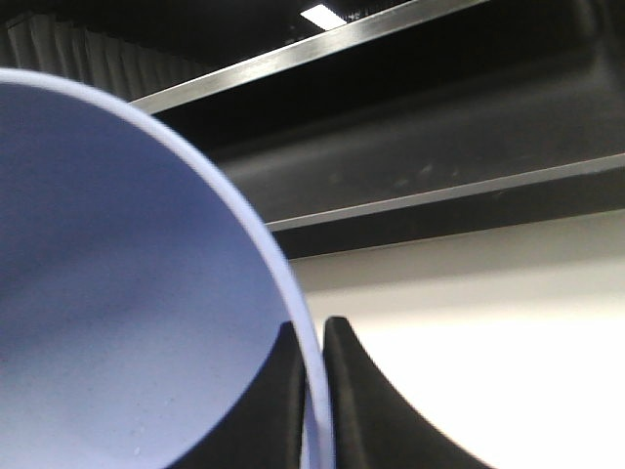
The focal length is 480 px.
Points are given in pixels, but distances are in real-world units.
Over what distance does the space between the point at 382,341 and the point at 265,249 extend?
0.268m

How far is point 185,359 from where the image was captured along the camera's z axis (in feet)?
0.468

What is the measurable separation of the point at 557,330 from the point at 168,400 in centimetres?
26.5

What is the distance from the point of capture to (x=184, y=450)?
5.73 inches

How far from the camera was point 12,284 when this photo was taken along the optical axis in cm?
15.0

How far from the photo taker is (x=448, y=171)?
0.311 meters

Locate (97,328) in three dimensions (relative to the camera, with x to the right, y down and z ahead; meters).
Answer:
(-0.068, 0.032, 0.149)

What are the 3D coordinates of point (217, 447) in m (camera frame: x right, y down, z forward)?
(-0.014, 0.030, 0.066)

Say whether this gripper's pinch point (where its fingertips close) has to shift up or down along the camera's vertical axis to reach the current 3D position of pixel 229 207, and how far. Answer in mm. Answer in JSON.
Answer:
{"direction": "up", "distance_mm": 36}

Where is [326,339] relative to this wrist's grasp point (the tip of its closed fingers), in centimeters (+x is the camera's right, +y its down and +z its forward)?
(0.1, -0.7, -1.6)

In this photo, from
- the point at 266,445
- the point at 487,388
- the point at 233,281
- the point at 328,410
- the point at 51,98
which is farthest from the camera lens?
the point at 487,388

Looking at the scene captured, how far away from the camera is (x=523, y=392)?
0.319 m

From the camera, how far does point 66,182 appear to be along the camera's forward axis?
13.6 cm

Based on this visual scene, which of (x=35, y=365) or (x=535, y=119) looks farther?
(x=535, y=119)

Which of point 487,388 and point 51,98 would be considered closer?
point 51,98

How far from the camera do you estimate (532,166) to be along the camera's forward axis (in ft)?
0.939

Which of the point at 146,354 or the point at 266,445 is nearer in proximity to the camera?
the point at 266,445

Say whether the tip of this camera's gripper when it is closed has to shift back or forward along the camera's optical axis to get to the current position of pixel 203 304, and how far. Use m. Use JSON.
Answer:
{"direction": "forward", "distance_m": 0.025}

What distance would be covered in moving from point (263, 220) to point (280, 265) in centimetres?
24.9

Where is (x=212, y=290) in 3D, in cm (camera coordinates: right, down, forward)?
(-3.1, 2.0, 14.1)

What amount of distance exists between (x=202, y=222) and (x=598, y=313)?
28.0 centimetres

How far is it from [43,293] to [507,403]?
290 millimetres

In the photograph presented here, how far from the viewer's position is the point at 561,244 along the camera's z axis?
0.321m

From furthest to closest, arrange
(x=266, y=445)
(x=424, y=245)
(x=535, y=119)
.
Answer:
(x=424, y=245) → (x=535, y=119) → (x=266, y=445)

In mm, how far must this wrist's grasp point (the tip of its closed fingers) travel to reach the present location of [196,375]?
46

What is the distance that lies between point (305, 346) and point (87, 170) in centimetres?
7.9

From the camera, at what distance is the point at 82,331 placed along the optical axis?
0.150m
